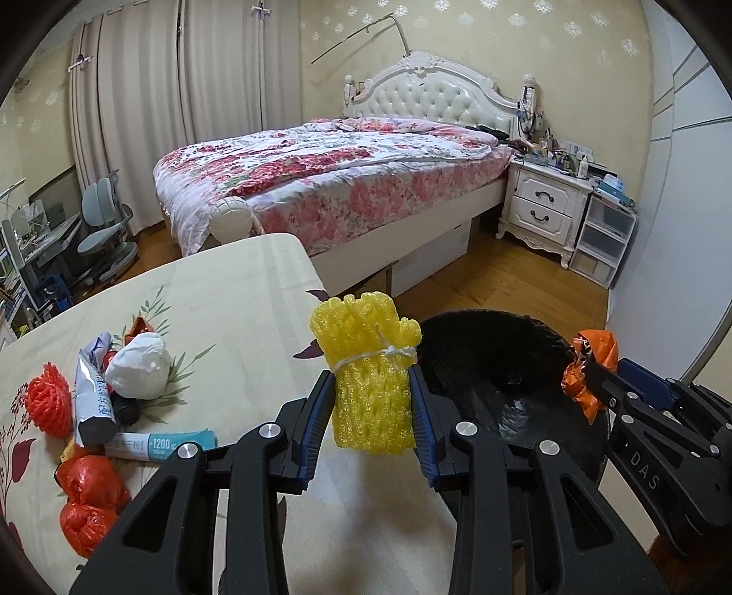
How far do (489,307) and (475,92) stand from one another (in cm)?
164.3

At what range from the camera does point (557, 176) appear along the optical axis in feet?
3.890

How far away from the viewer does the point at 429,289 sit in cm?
129.4

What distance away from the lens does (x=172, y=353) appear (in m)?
0.194

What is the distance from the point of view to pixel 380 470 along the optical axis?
13.9cm

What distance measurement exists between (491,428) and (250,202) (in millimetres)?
618

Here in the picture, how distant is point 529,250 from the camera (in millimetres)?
1596

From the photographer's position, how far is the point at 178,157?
127.4 cm

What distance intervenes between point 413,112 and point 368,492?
8.329 ft

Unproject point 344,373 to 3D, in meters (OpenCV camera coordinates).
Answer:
(-0.009, 0.026, 0.112)

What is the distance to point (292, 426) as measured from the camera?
8.0cm

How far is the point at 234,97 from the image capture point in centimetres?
196.5

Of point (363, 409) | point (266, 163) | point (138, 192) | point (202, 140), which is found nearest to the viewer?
point (363, 409)

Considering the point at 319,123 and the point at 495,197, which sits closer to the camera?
the point at 495,197

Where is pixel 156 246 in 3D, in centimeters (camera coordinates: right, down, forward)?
(-179.1, -51.5, 184.4)

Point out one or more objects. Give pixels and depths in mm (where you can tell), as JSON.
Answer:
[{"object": "tabletop", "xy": [238, 284], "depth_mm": 269}, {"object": "string-tied yellow foam net", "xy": [370, 389]}]

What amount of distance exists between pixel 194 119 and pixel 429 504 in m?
3.024

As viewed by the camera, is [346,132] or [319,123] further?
[319,123]
